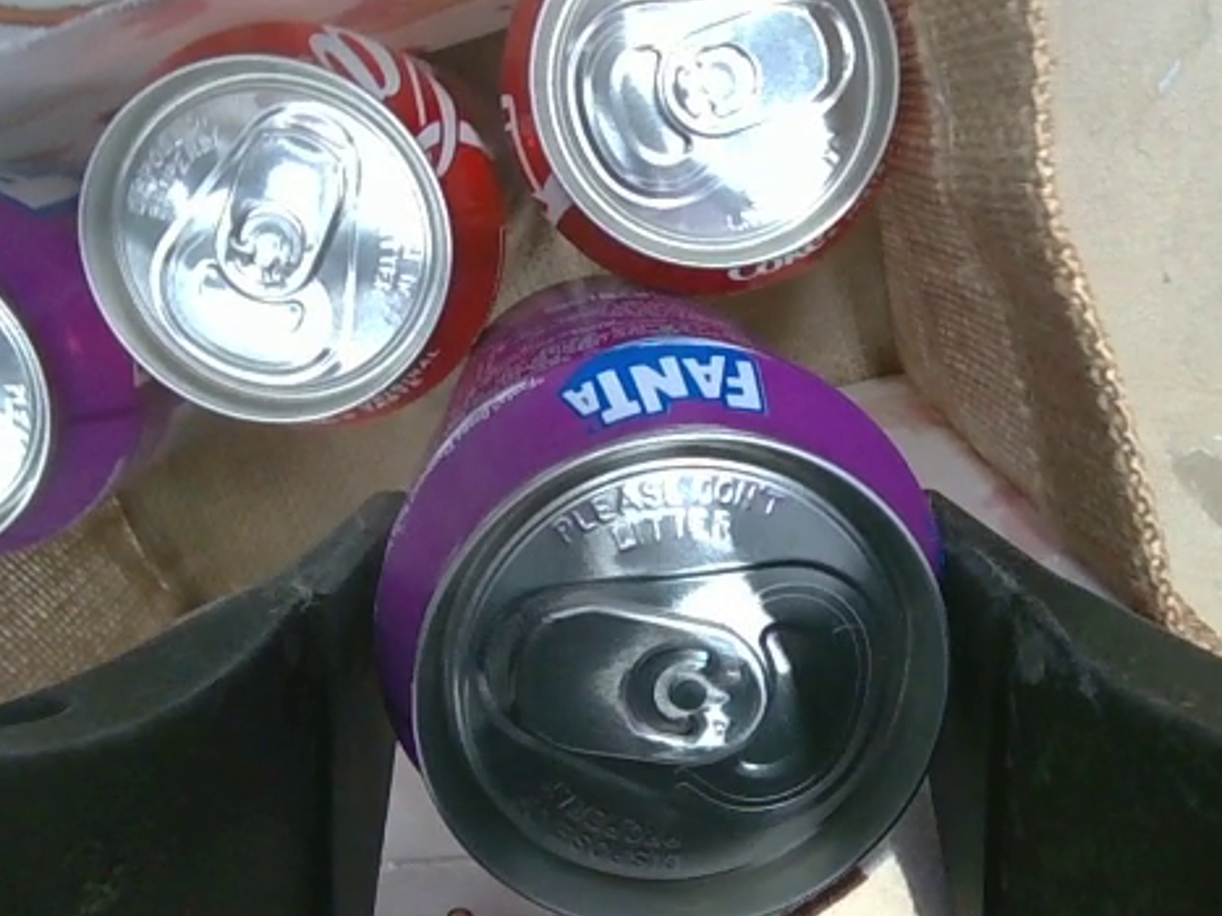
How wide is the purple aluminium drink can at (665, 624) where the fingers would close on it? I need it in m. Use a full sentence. The real-world width of the purple aluminium drink can at (665, 624) is close to 0.060 m.
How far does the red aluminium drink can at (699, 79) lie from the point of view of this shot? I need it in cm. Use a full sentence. Looking through the camera, the red aluminium drink can at (699, 79) is about 14.8 cm away.
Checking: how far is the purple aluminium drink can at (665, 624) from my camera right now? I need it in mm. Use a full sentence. In camera coordinates, the purple aluminium drink can at (665, 624) has a depth of 98 mm.
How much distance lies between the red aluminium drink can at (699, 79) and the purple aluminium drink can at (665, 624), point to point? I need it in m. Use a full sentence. Taking depth into account, the red aluminium drink can at (699, 79) and the purple aluminium drink can at (665, 624) are 0.084 m apart.
